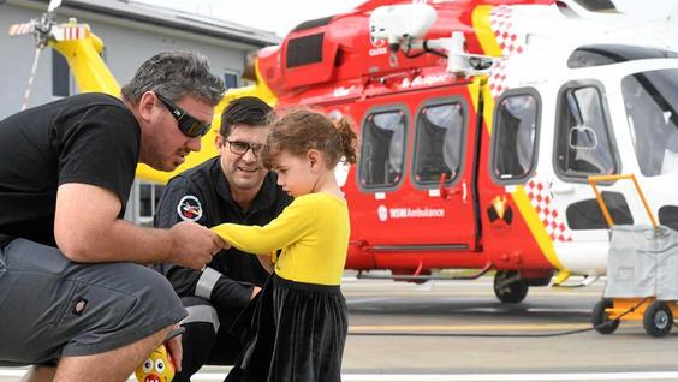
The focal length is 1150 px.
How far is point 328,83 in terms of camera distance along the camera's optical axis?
12.3 metres

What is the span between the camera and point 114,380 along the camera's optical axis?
3.43 metres

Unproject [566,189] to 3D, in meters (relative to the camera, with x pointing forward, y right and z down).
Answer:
(9.98, 1.97, -0.02)

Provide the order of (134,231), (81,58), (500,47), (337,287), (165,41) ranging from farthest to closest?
1. (165,41)
2. (81,58)
3. (500,47)
4. (337,287)
5. (134,231)

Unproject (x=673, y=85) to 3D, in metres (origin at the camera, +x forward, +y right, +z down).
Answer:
(9.64, 2.80, -0.88)

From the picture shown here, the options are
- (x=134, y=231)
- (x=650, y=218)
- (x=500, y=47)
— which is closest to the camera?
(x=134, y=231)

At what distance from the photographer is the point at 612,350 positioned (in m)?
7.93

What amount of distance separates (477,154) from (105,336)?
7.63 meters

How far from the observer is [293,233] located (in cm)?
408

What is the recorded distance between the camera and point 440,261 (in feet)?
36.8

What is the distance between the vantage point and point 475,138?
10.7 m

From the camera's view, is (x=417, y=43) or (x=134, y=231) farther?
(x=417, y=43)

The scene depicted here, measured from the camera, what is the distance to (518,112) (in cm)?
1046

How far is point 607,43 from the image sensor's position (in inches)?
400

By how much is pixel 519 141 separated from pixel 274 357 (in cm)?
658

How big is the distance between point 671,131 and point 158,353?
6.91m

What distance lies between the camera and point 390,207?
11.5 m

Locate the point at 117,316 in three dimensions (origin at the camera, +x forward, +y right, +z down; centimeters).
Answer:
(341, -65, 37)

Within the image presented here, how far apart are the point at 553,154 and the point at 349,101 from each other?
2.64 meters

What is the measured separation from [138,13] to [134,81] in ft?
77.9

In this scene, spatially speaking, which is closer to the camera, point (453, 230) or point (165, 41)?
point (453, 230)

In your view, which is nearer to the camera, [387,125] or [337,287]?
[337,287]

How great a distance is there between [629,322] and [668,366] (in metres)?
3.28
